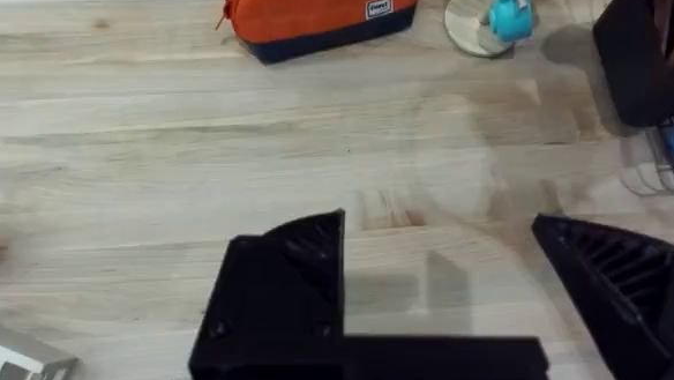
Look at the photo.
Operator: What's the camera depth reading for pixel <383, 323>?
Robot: around 45.6cm
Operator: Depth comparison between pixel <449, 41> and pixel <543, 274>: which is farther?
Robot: pixel <449, 41>
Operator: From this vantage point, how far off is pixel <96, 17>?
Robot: around 54.9cm
